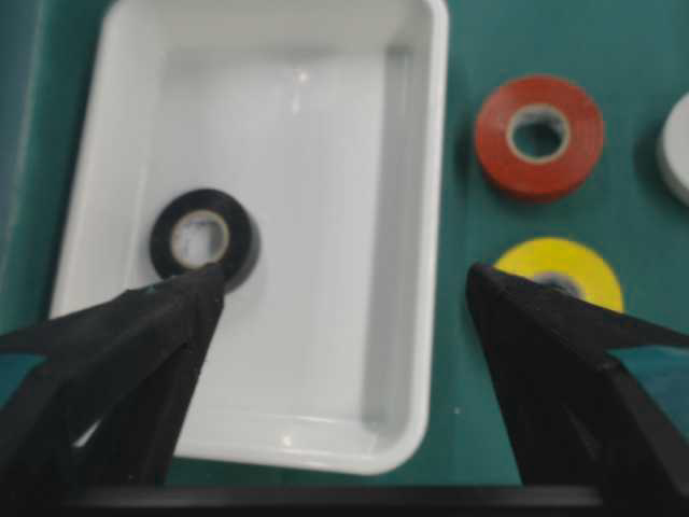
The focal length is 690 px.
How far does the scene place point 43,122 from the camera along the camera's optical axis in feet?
1.604

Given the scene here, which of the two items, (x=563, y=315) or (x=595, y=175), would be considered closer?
(x=563, y=315)

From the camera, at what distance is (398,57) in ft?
1.484

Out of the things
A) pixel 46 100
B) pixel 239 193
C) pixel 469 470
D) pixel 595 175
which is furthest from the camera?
pixel 46 100

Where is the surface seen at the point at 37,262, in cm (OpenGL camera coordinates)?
(-20.2, -0.6, -46.2)

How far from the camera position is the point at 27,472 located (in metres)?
0.088

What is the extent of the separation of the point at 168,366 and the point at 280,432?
25.8 centimetres

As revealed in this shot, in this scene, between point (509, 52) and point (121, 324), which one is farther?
point (509, 52)

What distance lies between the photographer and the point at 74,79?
49.5 centimetres

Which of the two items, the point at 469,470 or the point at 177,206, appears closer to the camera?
the point at 469,470

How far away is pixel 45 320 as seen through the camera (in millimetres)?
451

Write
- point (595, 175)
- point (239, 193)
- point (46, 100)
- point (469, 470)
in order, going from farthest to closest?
point (46, 100) > point (239, 193) > point (595, 175) > point (469, 470)

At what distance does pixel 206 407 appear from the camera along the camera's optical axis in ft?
1.356

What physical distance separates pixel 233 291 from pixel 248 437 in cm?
9.6

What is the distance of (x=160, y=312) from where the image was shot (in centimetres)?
12.6

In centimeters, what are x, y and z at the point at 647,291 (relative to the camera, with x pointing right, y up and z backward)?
(17.8, -2.2, -38.9)

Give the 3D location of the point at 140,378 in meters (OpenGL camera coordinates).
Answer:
(-0.034, -0.022, -0.118)

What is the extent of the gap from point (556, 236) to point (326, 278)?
13.9cm

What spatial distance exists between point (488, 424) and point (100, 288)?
249 mm

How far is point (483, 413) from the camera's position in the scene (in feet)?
1.268

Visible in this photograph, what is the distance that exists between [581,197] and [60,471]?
0.372m

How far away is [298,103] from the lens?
45.6 cm

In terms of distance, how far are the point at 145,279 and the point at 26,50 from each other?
20.7 centimetres
